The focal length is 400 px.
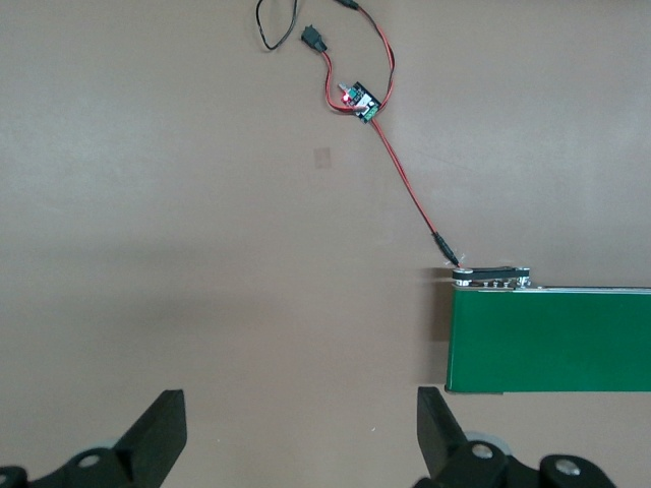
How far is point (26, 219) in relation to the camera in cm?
56.7

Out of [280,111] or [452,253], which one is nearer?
[280,111]

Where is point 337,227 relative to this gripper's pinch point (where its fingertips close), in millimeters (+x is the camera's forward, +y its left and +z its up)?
(424, -23, 94)

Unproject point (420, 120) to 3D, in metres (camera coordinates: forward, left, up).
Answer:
(0.569, -0.133, 0.186)

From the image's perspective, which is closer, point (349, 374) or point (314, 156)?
point (314, 156)

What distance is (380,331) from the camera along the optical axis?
61.4 cm

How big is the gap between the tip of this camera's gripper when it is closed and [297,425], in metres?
0.519

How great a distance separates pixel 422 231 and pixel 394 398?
0.271 meters

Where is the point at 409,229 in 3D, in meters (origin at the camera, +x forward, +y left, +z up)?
(0.592, -0.121, 0.029)

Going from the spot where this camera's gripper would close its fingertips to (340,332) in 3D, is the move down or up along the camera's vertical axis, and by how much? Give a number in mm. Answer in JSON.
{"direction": "down", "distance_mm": 69}

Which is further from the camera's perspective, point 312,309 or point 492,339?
point 312,309

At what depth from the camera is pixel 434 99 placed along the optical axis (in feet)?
1.854

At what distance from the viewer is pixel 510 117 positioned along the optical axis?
1.880ft

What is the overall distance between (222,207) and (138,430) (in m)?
0.482

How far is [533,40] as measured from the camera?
1.830 feet

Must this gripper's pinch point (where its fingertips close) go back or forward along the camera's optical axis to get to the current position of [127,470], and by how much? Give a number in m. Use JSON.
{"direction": "back", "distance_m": 0.055}

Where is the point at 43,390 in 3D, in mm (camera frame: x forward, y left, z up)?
(605, 442, -221)

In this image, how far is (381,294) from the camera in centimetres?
60.6

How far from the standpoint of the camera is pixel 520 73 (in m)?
0.564

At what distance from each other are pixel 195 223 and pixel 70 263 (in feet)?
0.645

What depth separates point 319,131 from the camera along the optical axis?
0.566 meters

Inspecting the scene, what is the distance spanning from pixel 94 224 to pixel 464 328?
554mm

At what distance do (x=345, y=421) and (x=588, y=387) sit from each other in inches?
14.30

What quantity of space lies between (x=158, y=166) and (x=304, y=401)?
421 millimetres

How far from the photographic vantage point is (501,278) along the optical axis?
557mm
